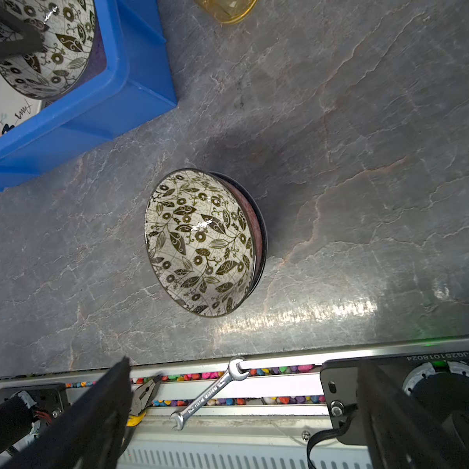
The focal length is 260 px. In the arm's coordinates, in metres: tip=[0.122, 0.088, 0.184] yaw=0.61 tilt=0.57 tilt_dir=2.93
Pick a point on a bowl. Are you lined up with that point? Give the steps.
Bowl: at (204, 230)
Where the gripper would land: (313, 271)
Error right in the picture ~ -0.104 m
Error up in the picture ~ 0.036 m
Picture right, in the arm's axes = (cos(yaw), sin(yaw)) = (cos(0.61), sin(0.61)) = (0.820, 0.573)
Picture up, in the arm's axes = (-sin(yaw), cos(yaw)) = (-0.573, 0.820)
Move = error right * picture right + error up * picture up = -0.104 * (0.820, 0.573) + 0.036 * (-0.573, 0.820) = (-0.106, -0.030) m
New position = tip + move = (0.122, 0.088) + (-0.106, -0.030) = (0.016, 0.058) m
Distance to move = sqrt((-0.106)**2 + (-0.030)**2) = 0.110 m
Lined up (within 0.02 m)? 0.110 >= 0.02, so no
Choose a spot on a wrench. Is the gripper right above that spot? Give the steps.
Wrench: at (233, 375)
Where the gripper would land: (313, 271)
Error right in the picture ~ -0.086 m
Error up in the picture ~ -0.117 m
Picture right, in the arm's axes = (cos(yaw), sin(yaw)) = (cos(0.61), sin(0.61)) = (0.820, 0.573)
Picture up, in the arm's axes = (-sin(yaw), cos(yaw)) = (-0.573, 0.820)
Move = error right * picture right + error up * picture up = -0.086 * (0.820, 0.573) + (-0.117) * (-0.573, 0.820) = (-0.003, -0.145) m
New position = tip + move = (0.122, 0.088) + (-0.003, -0.145) = (0.119, -0.057) m
Distance to move = sqrt((-0.003)**2 + (-0.145)**2) = 0.145 m
Lined up (within 0.02 m)? 0.145 >= 0.02, so no
